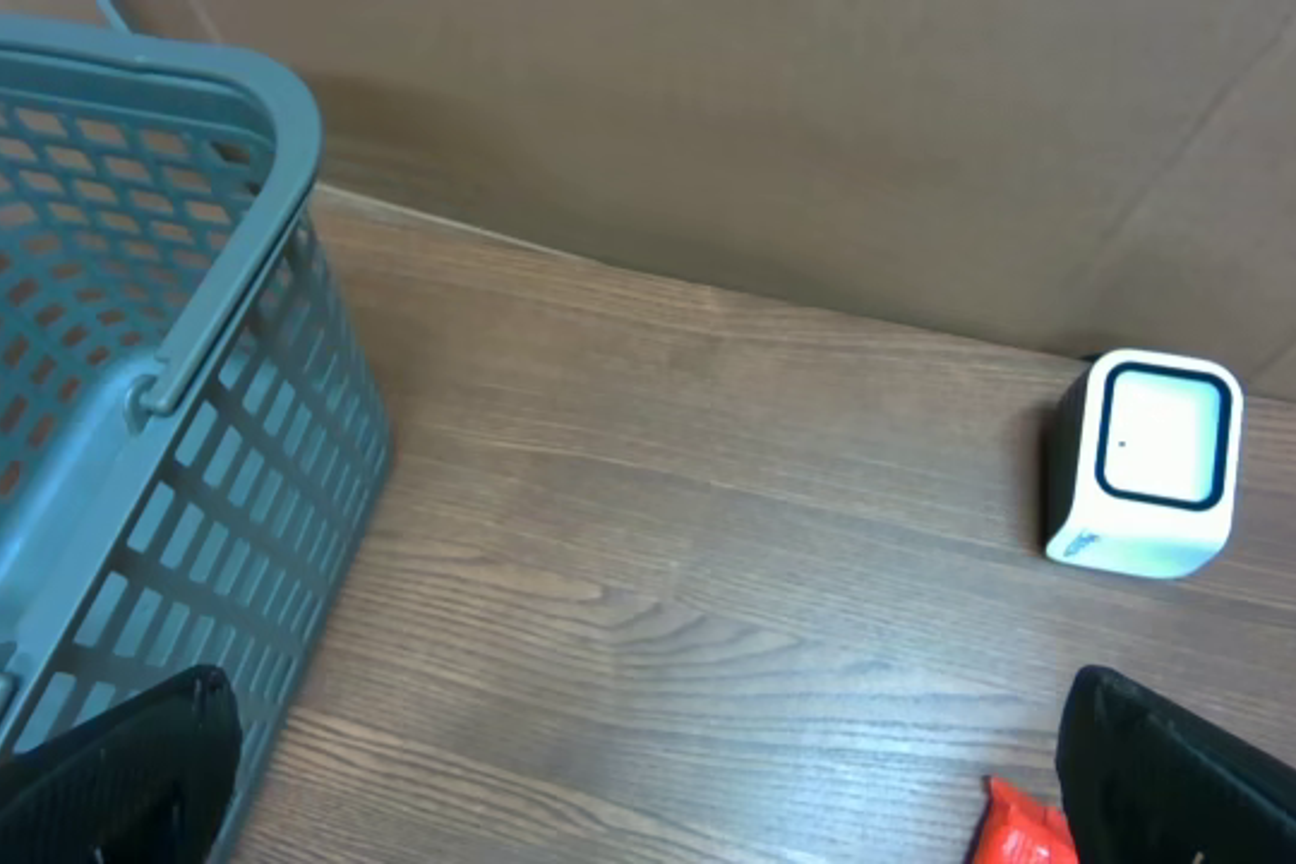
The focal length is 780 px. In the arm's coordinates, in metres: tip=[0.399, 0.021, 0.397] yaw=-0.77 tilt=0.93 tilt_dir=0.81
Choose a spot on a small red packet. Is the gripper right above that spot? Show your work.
Small red packet: at (1014, 826)
Spot straight below the gripper: (637, 810)
Gap right in the picture ≈ 0.212 m
Gap up in the picture ≈ -0.008 m
Picture right, in the arm's axes = (cos(yaw), sin(yaw)) = (cos(-0.77), sin(-0.77)) = (0.718, -0.696)
Picture up, in the arm's axes = (-sin(yaw), cos(yaw)) = (0.696, 0.718)
Move = gap right * picture right + gap up * picture up = 0.212 * (0.718, -0.696) + (-0.008) * (0.696, 0.718) = (0.147, -0.153) m
New position = tip + move = (0.399, 0.021) + (0.147, -0.153) = (0.546, -0.132) m
Length of the move = sqrt(0.147^2 + (-0.153)^2) = 0.212 m
Lined up (within 0.02 m)? 0.212 >= 0.02, so no
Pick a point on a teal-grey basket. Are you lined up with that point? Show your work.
Teal-grey basket: at (130, 423)
Spot straight below the gripper: (637, 810)
Gap right in the picture ≈ -0.181 m
Gap up in the picture ≈ 0.115 m
Picture right, in the arm's axes = (cos(yaw), sin(yaw)) = (cos(-0.77), sin(-0.77)) = (0.718, -0.696)
Picture up, in the arm's axes = (-sin(yaw), cos(yaw)) = (0.696, 0.718)
Move = gap right * picture right + gap up * picture up = -0.181 * (0.718, -0.696) + 0.115 * (0.696, 0.718) = (-0.050, 0.209) m
New position = tip + move = (0.399, 0.021) + (-0.050, 0.209) = (0.349, 0.230) m
Length of the move = sqrt((-0.050)^2 + 0.209^2) = 0.215 m
Lined up (within 0.02 m)? 0.215 >= 0.02, so no
